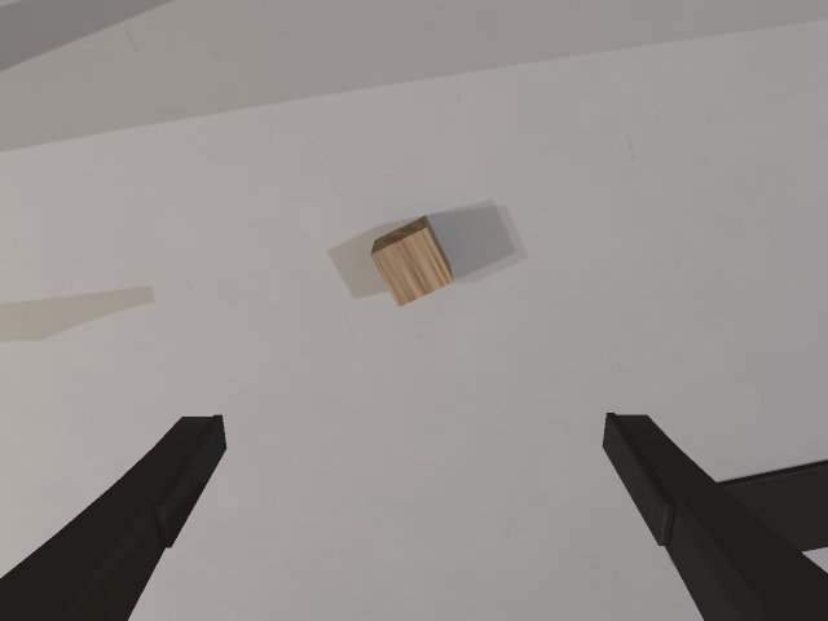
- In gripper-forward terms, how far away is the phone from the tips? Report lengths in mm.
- The phone is 238 millimetres ahead.
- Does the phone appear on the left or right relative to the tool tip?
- right
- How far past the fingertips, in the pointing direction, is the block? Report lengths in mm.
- Close to 207 millimetres.
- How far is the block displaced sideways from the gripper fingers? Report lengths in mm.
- It's 1 millimetre left.
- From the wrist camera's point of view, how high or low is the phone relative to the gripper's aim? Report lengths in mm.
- Move 204 millimetres down.
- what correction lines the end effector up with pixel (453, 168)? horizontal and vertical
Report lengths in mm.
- That's 24 millimetres right and 37 millimetres up.
